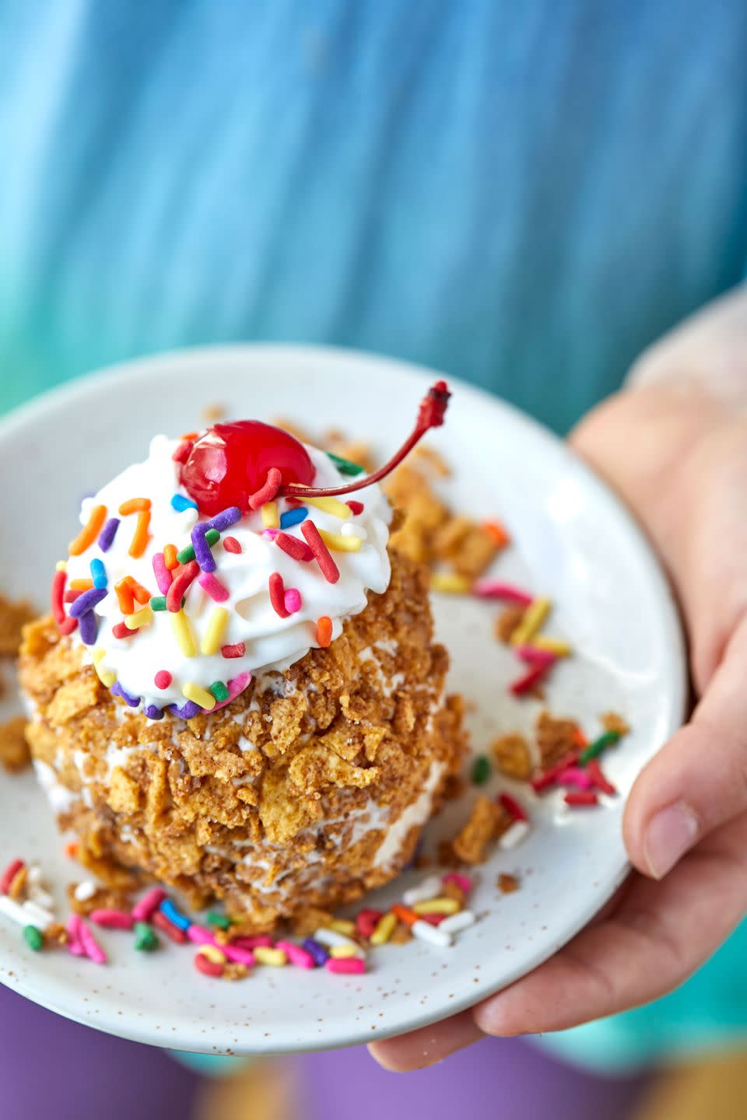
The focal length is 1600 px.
Q1. Find the true width of the dessert on plate at pixel (x=244, y=673). A rough figure will do. Answer in a sentence.
A1. Edge to edge, the dessert on plate at pixel (x=244, y=673) spans 7 cm.

Q2. Please tell me how long the maraschino cherry at pixel (x=269, y=448) is. A rough figure will do. Answer in a sentence.
A2. Along its longest axis, the maraschino cherry at pixel (x=269, y=448) measures 5 cm.

Q3. What's the camera's distance to the cherry stem at pixel (x=423, y=425)? A rough figure will do. Answer in a sentence.
A3. Seen from the camera, the cherry stem at pixel (x=423, y=425) lies at a depth of 26 cm.

